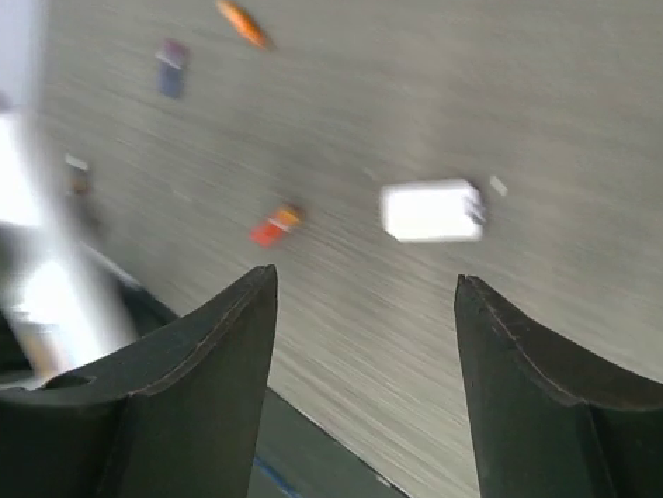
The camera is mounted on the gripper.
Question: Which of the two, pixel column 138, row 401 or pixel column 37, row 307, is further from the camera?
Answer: pixel column 37, row 307

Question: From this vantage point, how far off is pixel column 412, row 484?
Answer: 32.5 cm

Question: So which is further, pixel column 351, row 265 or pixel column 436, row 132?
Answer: pixel column 351, row 265

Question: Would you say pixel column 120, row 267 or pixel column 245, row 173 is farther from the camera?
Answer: pixel column 120, row 267

